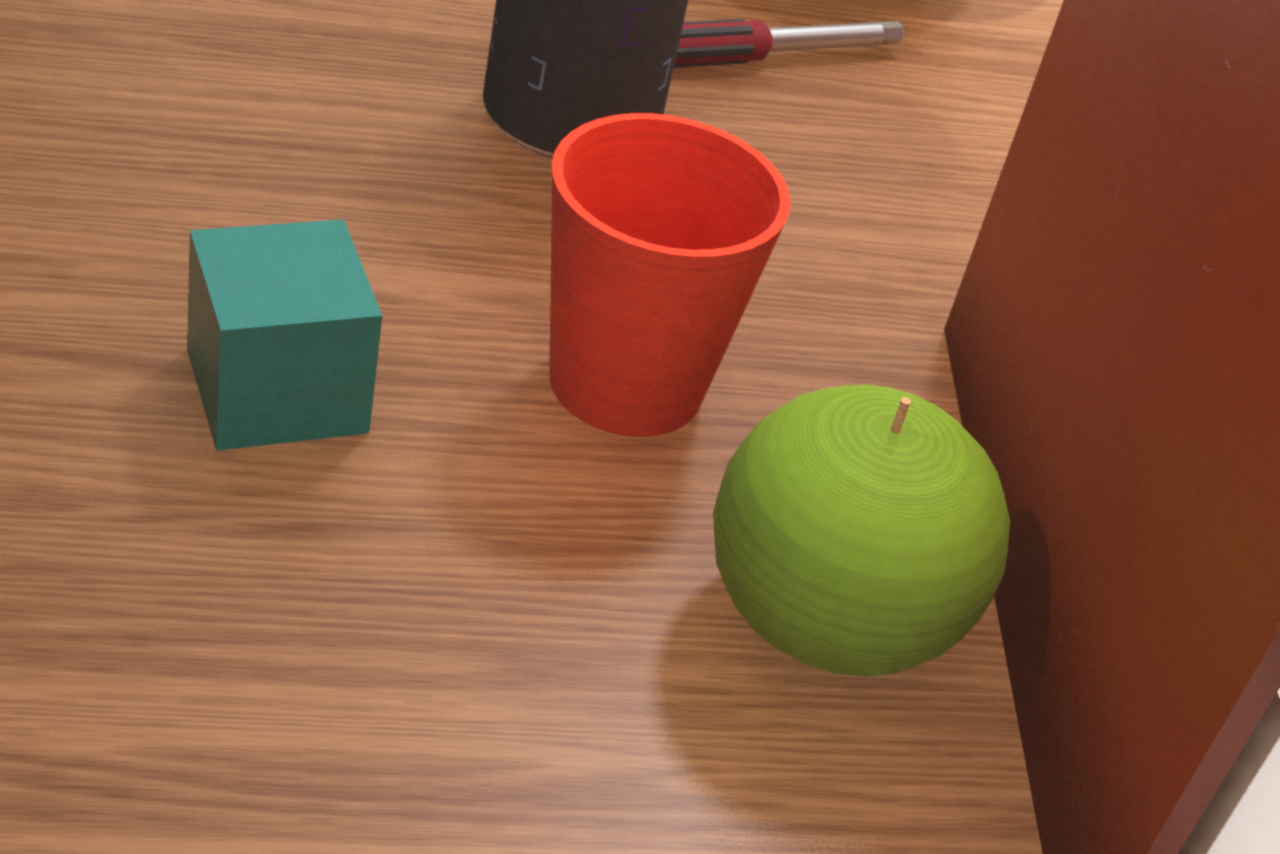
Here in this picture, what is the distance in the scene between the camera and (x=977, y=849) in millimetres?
488

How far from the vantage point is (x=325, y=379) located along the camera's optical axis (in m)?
0.541

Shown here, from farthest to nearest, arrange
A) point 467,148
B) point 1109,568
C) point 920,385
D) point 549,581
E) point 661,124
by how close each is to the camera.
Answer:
point 467,148 > point 920,385 > point 661,124 > point 549,581 > point 1109,568

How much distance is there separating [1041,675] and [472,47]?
0.349 meters

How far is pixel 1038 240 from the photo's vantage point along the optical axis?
0.559 m

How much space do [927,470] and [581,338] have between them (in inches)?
4.81

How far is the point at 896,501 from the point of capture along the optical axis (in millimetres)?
478

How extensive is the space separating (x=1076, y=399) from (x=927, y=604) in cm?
7.3

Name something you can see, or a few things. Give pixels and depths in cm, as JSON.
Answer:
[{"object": "cup", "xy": [643, 296], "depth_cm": 53.5}]

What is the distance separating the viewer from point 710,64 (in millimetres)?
745

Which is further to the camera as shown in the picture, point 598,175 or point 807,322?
point 807,322

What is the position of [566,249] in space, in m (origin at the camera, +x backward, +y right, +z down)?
(-0.543, -0.021, -0.050)

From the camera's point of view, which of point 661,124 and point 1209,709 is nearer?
point 1209,709

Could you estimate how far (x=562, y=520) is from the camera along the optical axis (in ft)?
1.802

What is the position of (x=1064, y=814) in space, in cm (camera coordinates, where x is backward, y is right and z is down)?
(-47.9, 10.6, 9.7)

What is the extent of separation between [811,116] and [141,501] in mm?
323

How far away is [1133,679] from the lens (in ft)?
1.464

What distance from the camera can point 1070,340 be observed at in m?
0.520
